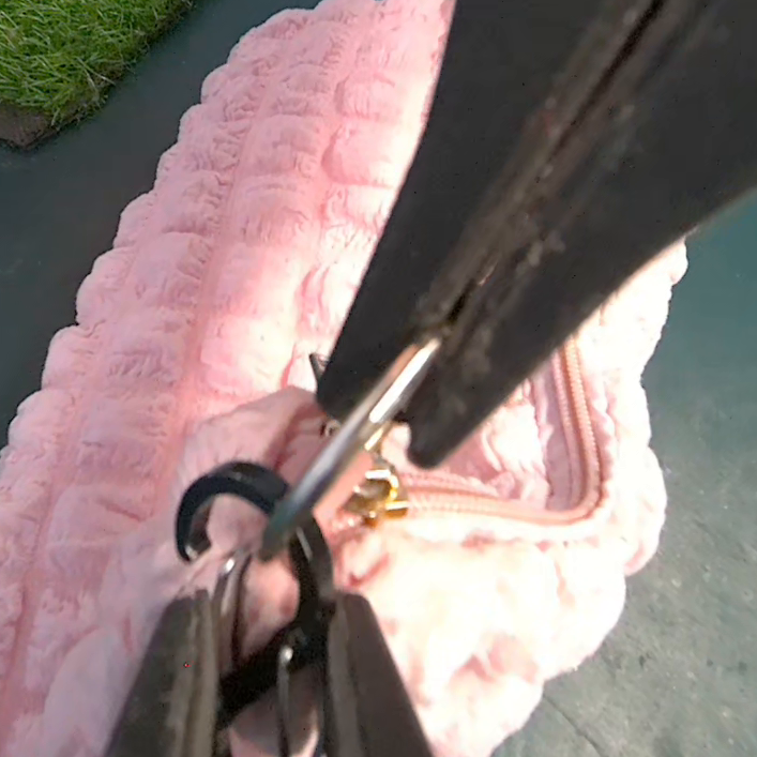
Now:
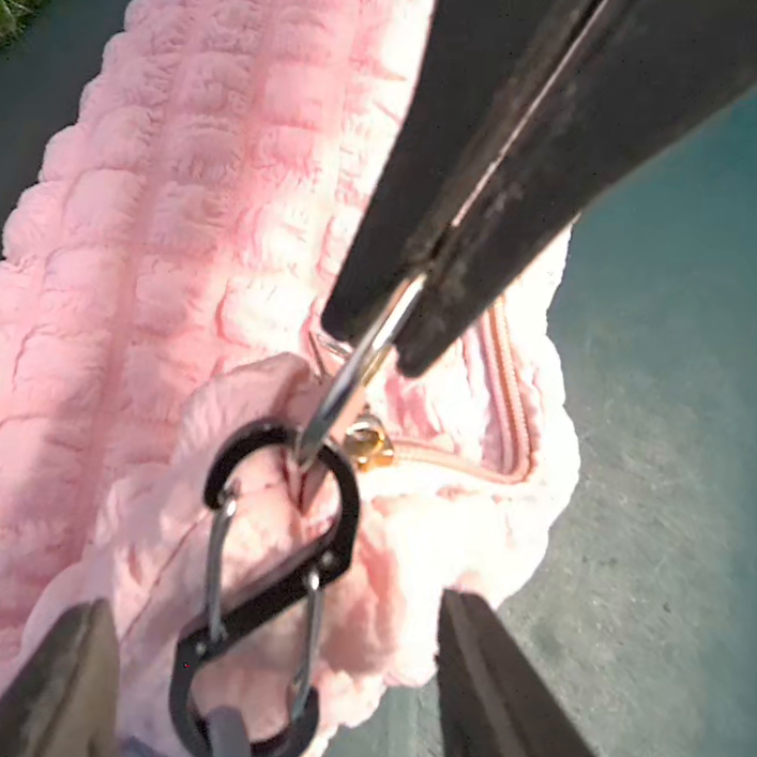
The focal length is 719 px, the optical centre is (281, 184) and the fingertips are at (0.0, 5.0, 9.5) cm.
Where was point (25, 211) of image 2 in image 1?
[97, 276]
